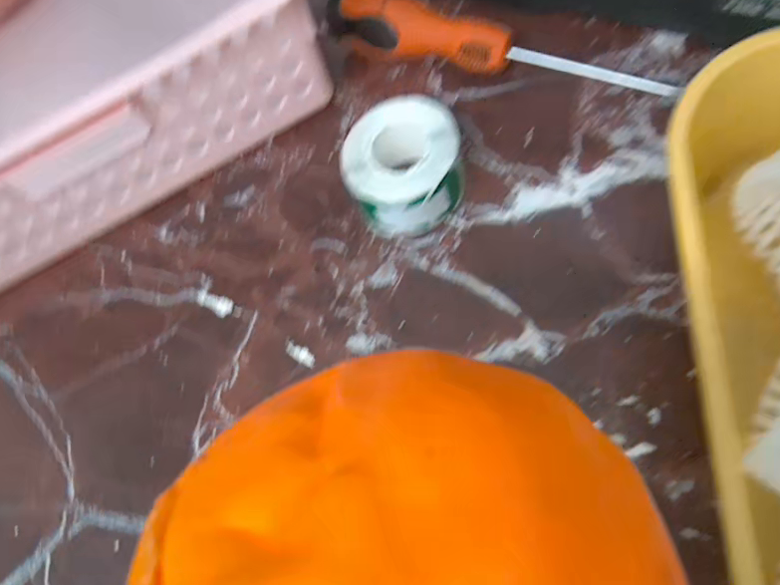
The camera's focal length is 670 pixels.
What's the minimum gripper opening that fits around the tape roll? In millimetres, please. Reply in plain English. It measures about 54 mm.
